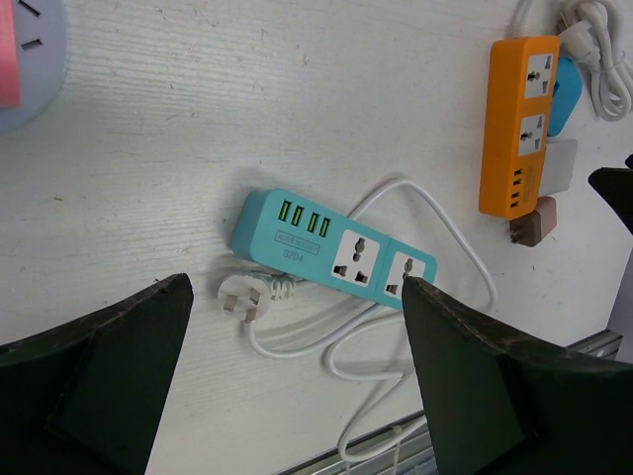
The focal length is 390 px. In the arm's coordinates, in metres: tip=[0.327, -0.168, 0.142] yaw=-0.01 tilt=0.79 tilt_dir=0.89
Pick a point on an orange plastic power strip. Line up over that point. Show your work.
Orange plastic power strip: pixel (524, 63)
Going straight down, the gripper lands at: (200, 219)
Gap right in the picture ~ 0.261 m
Gap up in the picture ~ 0.107 m
Picture right, in the arm's axes = (cos(yaw), sin(yaw)) = (cos(-0.01), sin(-0.01)) = (1.000, -0.010)
Picture up, in the arm's axes = (-sin(yaw), cos(yaw)) = (0.010, 1.000)
Move = gap right * picture right + gap up * picture up = 0.261 * (1.000, -0.010) + 0.107 * (0.010, 1.000) = (0.262, 0.104) m
Goal = tip + move = (0.327, -0.168) + (0.262, 0.104) = (0.589, -0.064) m
Length of the move = sqrt(0.262**2 + 0.104**2) = 0.282 m
Lined up before the move (within 0.02 m)? 0.282 >= 0.02, so no
